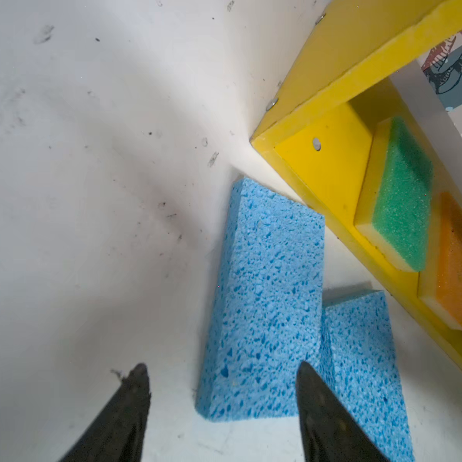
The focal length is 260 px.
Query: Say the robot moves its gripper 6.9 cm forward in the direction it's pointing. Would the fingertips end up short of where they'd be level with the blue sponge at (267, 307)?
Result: No.
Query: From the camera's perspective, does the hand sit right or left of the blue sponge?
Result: Left.
